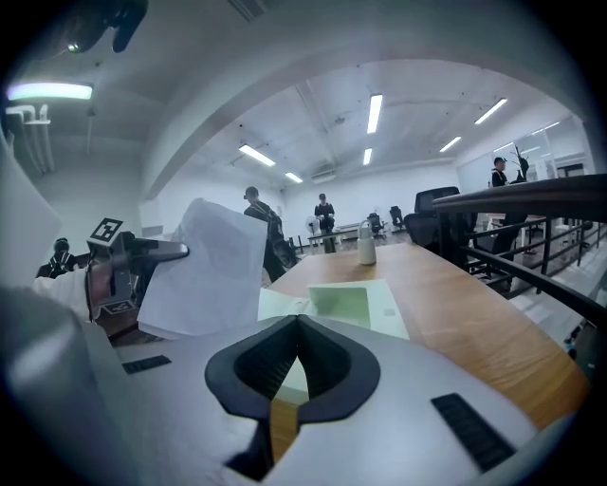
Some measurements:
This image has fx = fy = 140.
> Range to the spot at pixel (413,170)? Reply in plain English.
Depth: 14.5 ft.
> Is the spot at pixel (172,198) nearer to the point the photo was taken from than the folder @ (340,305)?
no
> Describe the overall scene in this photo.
A fisheye view shows a bright indoor room with white walls and several long ceiling lights. A gripper is in the foreground beside a table, with another device to the left near a large white sheet. People in dark clothing and some office chairs are farther back.
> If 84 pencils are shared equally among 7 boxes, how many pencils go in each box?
Each box gets 12 pencils.
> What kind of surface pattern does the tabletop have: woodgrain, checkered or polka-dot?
Woodgrain
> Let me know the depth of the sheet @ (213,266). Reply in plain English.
Around 0.8 ft.
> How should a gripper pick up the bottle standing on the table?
Grip its sides gently, keeping it upright.
